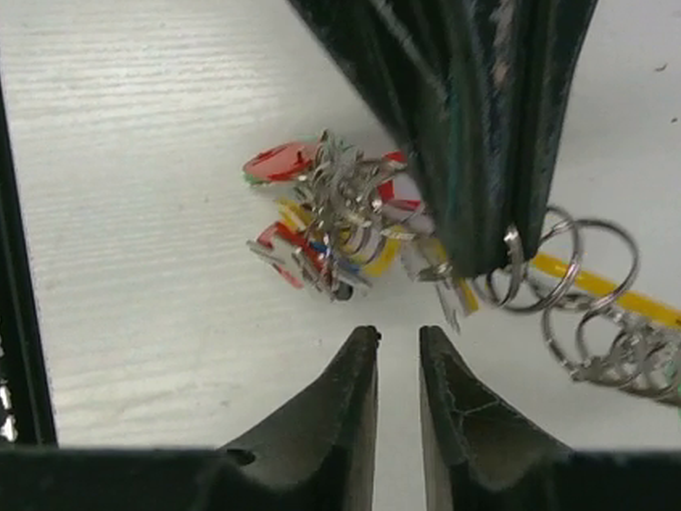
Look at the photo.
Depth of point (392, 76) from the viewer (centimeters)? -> around 11.9 centimeters
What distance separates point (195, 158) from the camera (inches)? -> around 10.0 inches
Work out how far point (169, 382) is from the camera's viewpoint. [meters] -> around 0.256 meters
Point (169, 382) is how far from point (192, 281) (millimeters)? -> around 41 millimeters
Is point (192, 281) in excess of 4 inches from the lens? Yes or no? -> yes
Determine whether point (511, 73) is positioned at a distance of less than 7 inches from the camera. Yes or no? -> yes
